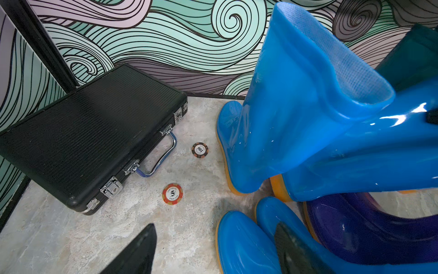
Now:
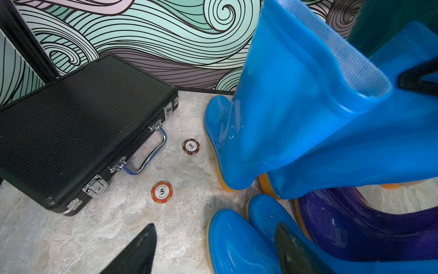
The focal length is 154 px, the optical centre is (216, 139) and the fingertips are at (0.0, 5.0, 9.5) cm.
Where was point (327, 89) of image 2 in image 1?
[325, 97]
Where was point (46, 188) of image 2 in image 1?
[69, 188]
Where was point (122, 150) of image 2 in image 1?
[135, 154]
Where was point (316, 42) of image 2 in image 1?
[318, 51]
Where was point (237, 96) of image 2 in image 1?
[247, 102]
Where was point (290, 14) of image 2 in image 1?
[294, 26]
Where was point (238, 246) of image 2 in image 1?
[247, 248]
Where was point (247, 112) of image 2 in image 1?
[254, 118]
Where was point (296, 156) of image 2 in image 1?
[299, 161]
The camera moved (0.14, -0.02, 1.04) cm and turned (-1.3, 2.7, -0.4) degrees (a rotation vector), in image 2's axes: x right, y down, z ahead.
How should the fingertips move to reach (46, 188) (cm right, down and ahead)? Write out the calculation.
Same point in image 1: (69, 188)
Lens distortion: small
With the camera's turn undone = (69, 188) rotated by (1.3, -2.7, 0.4) degrees = (55, 185)
Shift in x = 55 - 46 = 9 px, too small to triangulate
Depth ≈ 21.3 cm
Right of the camera ≈ -23.6 cm
Down from the camera ≈ 6.3 cm
From the fingertips = (right, down, depth) - fingertips = (-23.6, 6.3, 21.3) - (0.0, 5.0, 9.5) = (-23.6, 1.3, 11.8) cm
Between the fingers? no
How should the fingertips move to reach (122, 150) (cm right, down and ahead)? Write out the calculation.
Same point in image 1: (135, 154)
Lens distortion: small
With the camera's turn undone = (135, 154) rotated by (1.3, -2.7, 0.4) degrees = (126, 150)
Shift in x = 126 - 122 = 4 px, too small to triangulate
Depth ≈ 28.0 cm
Right of the camera ≈ -17.1 cm
Down from the camera ≈ 1.8 cm
From the fingertips = (right, down, depth) - fingertips = (-17.1, 1.8, 28.0) - (0.0, 5.0, 9.5) = (-17.1, -3.2, 18.5) cm
Between the fingers? no
